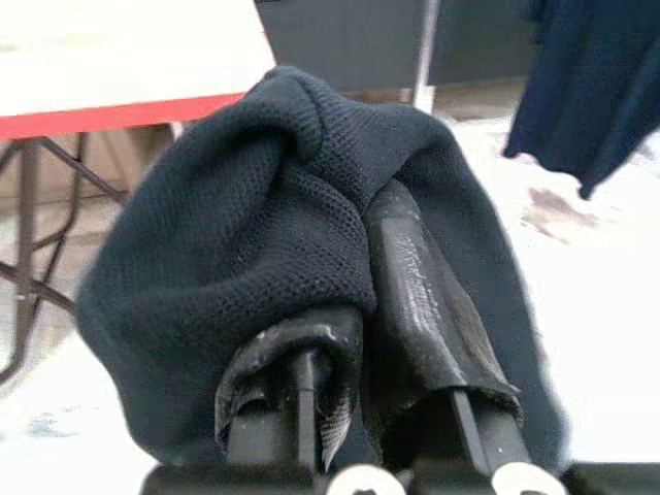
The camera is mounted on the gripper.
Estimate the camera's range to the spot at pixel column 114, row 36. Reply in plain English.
Looking through the camera, the spot at pixel column 114, row 36 is about 39.8 centimetres away.
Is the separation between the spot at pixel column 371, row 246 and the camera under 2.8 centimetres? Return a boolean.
false
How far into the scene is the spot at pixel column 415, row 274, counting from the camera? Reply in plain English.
The spot at pixel column 415, row 274 is at a depth of 6.2 centimetres.
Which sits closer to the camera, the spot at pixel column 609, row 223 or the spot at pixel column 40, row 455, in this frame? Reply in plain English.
Of the spot at pixel column 609, row 223 and the spot at pixel column 40, row 455, nearest the camera position is the spot at pixel column 40, row 455.
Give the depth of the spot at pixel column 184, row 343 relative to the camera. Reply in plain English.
The spot at pixel column 184, row 343 is at a depth of 6.0 centimetres.
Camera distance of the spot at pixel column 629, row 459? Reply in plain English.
Seen from the camera, the spot at pixel column 629, row 459 lies at a depth of 78.9 centimetres.
